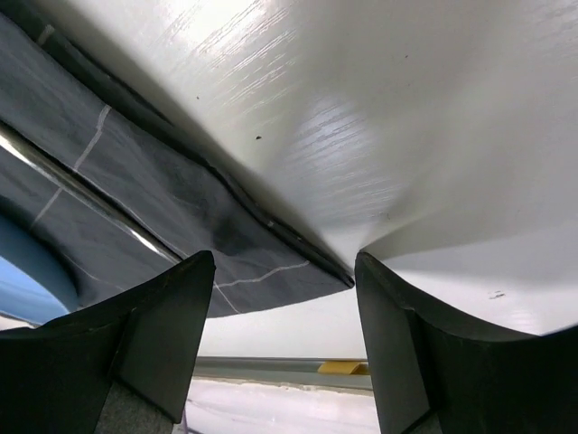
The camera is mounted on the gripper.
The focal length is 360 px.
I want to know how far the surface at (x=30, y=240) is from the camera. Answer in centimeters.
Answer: 21.2 cm
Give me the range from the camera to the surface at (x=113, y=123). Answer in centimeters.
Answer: 11.7 cm
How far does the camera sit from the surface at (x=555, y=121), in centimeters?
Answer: 8.3 cm
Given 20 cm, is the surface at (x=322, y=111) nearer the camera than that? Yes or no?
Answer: yes
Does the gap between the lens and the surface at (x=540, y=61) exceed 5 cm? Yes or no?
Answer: yes
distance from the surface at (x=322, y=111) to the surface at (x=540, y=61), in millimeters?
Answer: 51 mm
